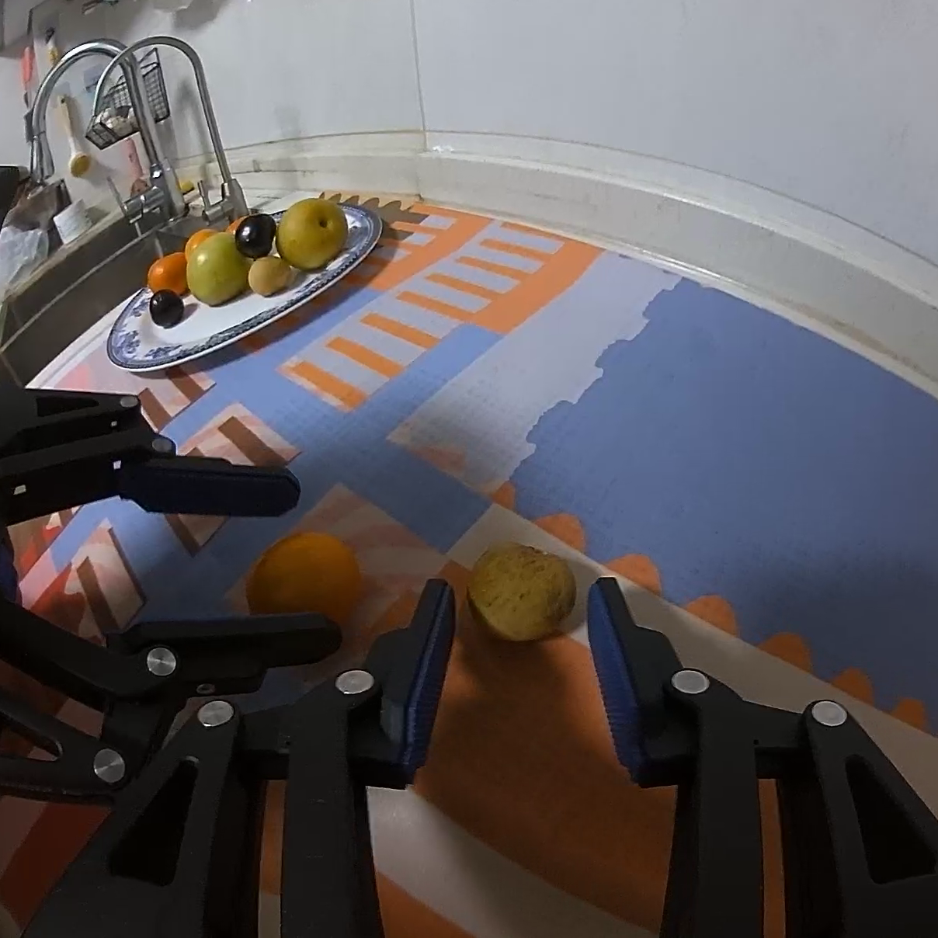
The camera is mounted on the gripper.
Q: Which half of the frame is the worse place to drop a tool that must not touch the part of the plate at (140,343), right or left?
A: Left
Q: If the brown-yellow round fruit at (312,227) and the rough yellow-brown fruit at (523,588) exchange spots in this image, where does the rough yellow-brown fruit at (523,588) sit relative to the brown-yellow round fruit at (312,227), right or left?
A: Left
Q: Once the picture is rotated 180 degrees, which would have the larger top-origin y pixel value, the orange at (308,571) or the brown-yellow round fruit at (312,227)?
A: The brown-yellow round fruit
Q: If depth is the z coordinate along the optical axis, pointing away from the lens, is the depth of the brown-yellow round fruit at (312,227) higher than that of the orange at (308,571)?
A: Yes
Q: If the gripper were directly over the rough yellow-brown fruit at (523,588) but should be over the orange at (308,571), which way should it shift to correct the error, right or left?
A: Left
